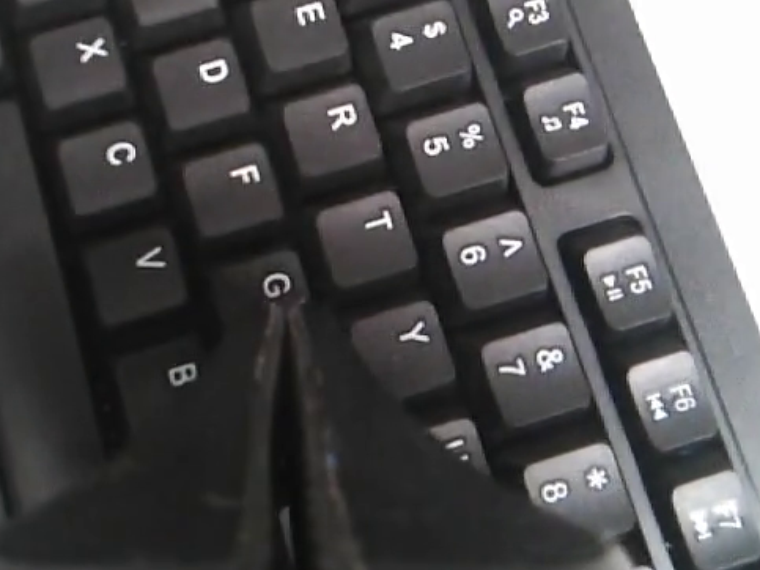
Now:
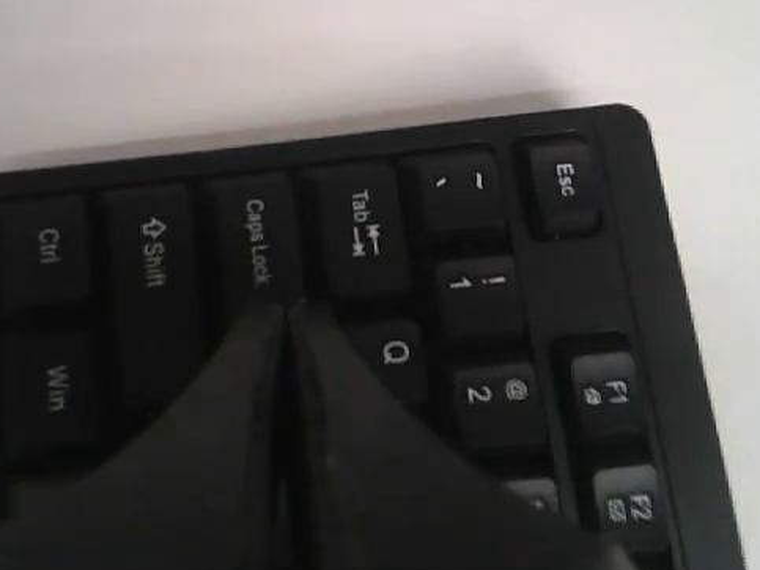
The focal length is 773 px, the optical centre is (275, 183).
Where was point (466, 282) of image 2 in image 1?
out of view
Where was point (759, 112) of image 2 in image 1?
out of view
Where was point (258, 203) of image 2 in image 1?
out of view
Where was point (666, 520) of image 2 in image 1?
out of view
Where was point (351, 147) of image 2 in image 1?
out of view
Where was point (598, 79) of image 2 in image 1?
out of view
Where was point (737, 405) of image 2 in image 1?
out of view
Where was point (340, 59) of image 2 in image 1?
out of view
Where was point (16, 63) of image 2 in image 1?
out of view
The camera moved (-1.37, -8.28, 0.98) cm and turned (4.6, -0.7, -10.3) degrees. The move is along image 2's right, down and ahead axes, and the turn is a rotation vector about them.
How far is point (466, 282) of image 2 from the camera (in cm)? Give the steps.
Match in image 1: out of view, so can't triangulate
Depth by eye ≈ 13.9 cm
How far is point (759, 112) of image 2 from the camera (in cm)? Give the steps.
Match in image 1: out of view, so can't triangulate
Depth by eye ≈ 16.9 cm
